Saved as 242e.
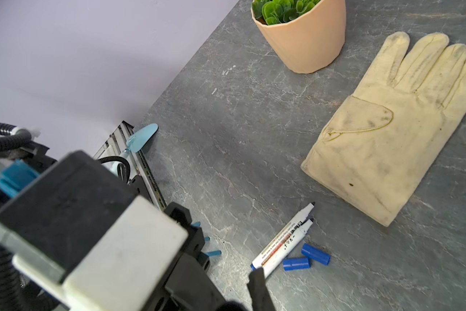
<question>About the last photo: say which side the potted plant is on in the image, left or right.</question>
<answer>right</answer>
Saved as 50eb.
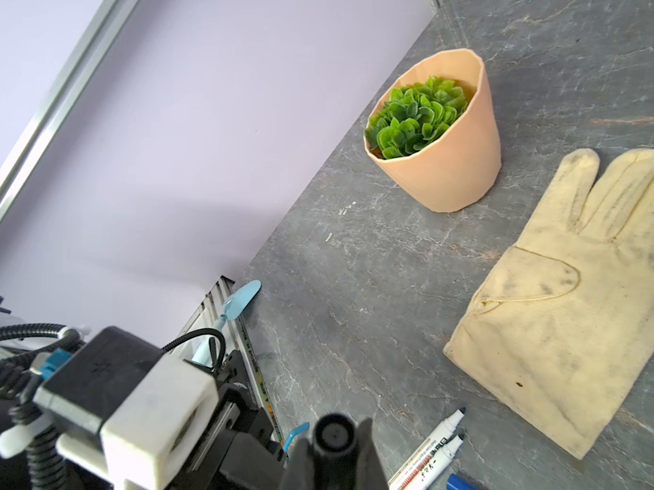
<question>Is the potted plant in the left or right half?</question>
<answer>right</answer>
